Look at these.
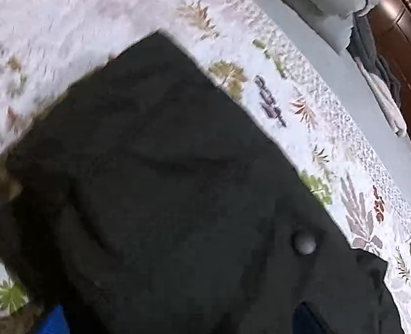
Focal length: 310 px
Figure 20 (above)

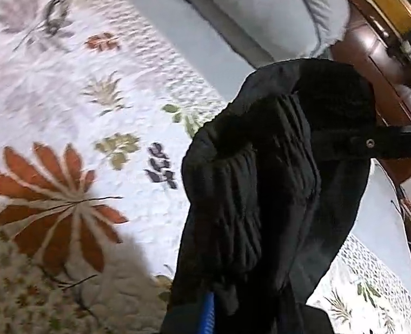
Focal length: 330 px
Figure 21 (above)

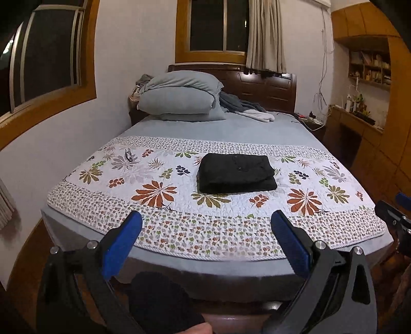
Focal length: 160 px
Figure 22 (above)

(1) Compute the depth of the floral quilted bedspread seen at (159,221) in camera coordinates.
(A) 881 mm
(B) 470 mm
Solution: (B)
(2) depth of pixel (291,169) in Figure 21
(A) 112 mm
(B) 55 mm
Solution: (A)
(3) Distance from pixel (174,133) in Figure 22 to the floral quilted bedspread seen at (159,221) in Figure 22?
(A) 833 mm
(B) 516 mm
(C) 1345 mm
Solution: (A)
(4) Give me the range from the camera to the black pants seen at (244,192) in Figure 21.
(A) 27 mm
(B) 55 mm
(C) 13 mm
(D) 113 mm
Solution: (D)
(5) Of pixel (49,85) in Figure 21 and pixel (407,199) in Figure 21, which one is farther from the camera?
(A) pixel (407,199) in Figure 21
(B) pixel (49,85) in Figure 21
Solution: (A)
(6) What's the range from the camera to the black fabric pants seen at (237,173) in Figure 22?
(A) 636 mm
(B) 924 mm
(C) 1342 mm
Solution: (A)
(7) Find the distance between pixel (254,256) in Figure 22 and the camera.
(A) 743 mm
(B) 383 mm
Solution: (B)
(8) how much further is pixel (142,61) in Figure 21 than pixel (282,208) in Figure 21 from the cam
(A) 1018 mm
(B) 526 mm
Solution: (B)
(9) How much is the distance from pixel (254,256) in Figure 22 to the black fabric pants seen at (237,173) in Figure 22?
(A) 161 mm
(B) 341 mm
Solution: (B)
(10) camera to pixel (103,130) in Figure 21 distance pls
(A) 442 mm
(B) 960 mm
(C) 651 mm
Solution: (A)
